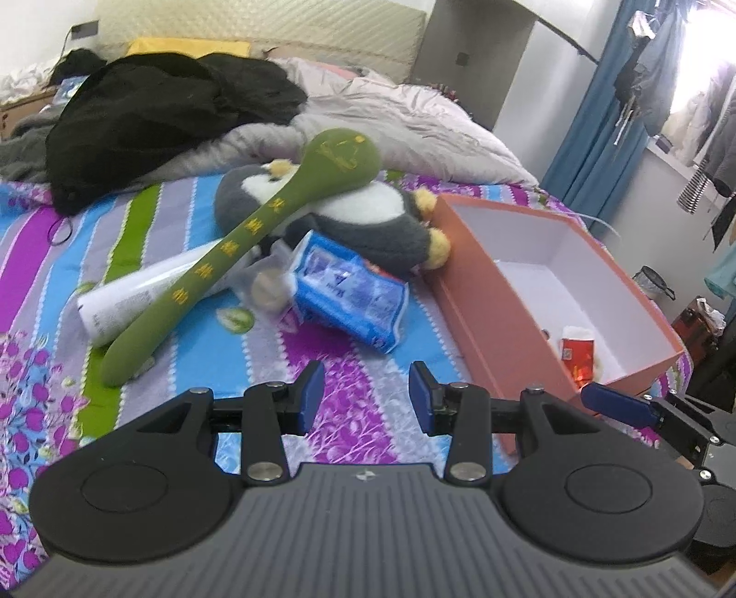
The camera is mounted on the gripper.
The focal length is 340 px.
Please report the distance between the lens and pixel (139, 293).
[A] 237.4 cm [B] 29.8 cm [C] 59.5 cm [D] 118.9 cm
B
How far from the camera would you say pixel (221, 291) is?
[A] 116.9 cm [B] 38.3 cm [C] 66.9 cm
B
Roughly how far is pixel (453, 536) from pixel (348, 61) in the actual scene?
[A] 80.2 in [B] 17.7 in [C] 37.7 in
A
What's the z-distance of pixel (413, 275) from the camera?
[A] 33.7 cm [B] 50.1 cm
B
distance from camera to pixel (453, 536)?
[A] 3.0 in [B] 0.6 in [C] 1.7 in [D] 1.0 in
C
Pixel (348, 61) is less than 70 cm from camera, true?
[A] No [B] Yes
A
